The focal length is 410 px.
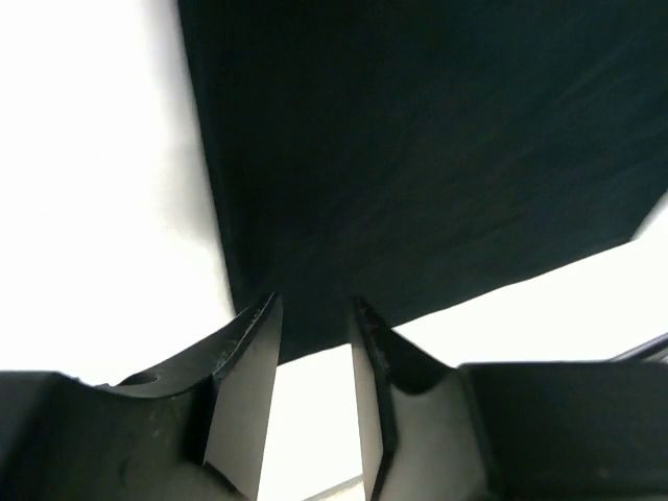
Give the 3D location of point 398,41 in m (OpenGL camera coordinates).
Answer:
(0.024, 0.077, -0.144)

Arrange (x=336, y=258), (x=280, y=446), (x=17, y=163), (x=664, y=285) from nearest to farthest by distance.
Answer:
(x=17, y=163)
(x=336, y=258)
(x=280, y=446)
(x=664, y=285)

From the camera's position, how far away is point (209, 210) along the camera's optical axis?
0.152 m

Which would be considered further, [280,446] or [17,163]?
[280,446]

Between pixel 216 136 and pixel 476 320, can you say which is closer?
pixel 216 136

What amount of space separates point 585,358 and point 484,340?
0.196 m

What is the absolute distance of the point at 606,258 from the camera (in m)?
0.311

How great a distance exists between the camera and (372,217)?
7.38 inches

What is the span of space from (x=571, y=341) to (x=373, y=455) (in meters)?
0.365

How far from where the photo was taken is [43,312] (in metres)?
0.147

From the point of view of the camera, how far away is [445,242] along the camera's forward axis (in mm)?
219

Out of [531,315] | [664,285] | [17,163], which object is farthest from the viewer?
[664,285]

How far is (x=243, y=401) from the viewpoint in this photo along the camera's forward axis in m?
0.096

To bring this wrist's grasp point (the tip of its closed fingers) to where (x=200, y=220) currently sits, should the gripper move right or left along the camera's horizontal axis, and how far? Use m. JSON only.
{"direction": "left", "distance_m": 0.043}

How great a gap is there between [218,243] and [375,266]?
0.268ft

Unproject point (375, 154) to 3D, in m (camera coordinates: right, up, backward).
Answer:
(0.019, 0.042, -0.169)

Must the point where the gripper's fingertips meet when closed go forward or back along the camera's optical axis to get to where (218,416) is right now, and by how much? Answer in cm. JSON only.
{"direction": "back", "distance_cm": 7.4}

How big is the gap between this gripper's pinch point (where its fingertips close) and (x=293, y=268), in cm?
4.0

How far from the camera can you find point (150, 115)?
0.414ft

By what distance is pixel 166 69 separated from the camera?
0.121 m

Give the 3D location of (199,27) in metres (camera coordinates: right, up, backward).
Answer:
(-0.038, 0.067, -0.118)

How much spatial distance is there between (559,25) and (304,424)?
253mm

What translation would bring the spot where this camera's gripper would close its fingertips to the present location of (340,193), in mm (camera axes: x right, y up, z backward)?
(10, 44, -23)

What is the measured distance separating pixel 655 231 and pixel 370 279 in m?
0.265

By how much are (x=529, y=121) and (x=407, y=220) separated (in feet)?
0.245

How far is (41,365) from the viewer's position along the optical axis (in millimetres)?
159

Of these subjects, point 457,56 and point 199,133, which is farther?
point 457,56
